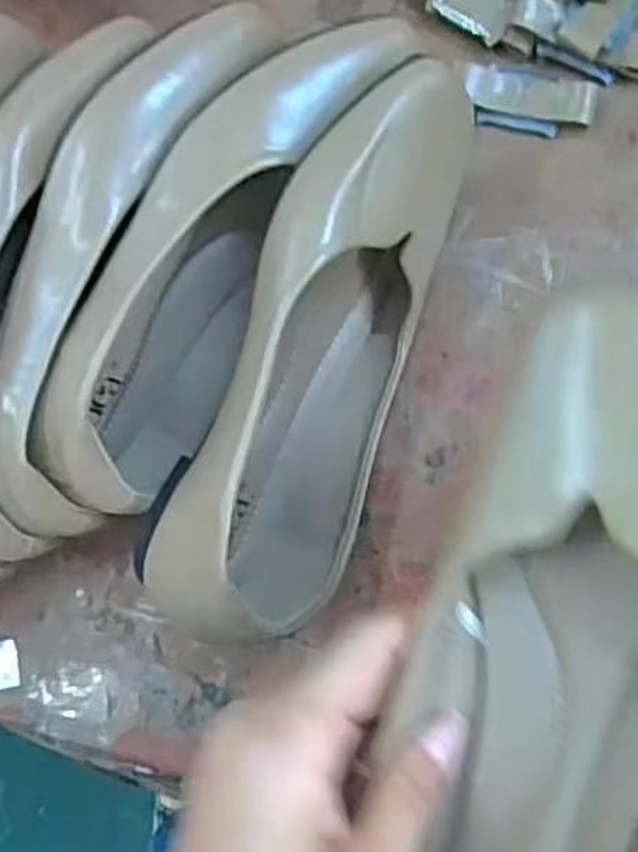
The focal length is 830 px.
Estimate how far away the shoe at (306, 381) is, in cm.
33.1
